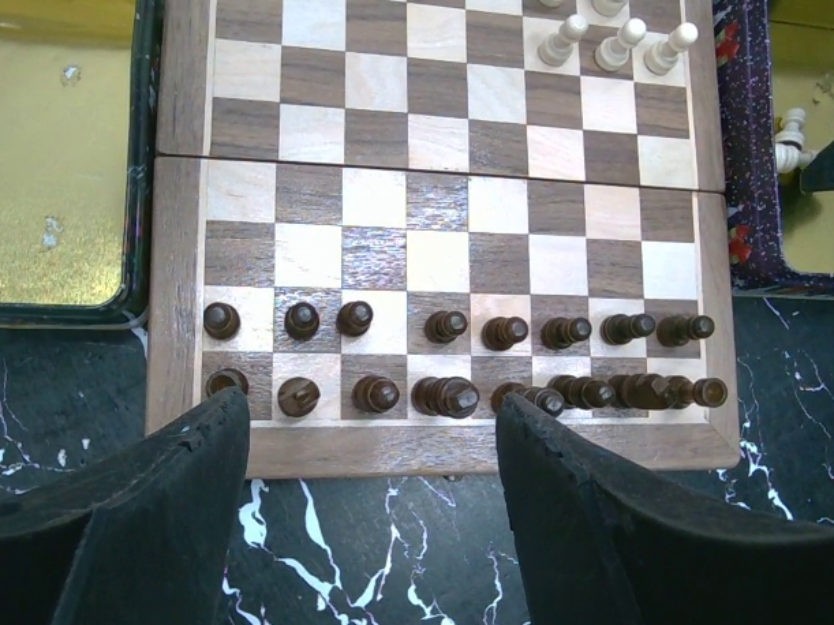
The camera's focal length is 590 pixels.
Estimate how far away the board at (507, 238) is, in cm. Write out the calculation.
Physical span ≈ 28.5 cm
Edge pixels: (154, 238), (725, 238)
Span in pixels = 725 − 154 = 571 px
Distance = focal length × physical span ÷ span in pixels = 590 × 28.5 ÷ 571 = 29.4 cm
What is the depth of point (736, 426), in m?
0.299
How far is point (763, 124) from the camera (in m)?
0.288
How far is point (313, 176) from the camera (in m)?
0.274
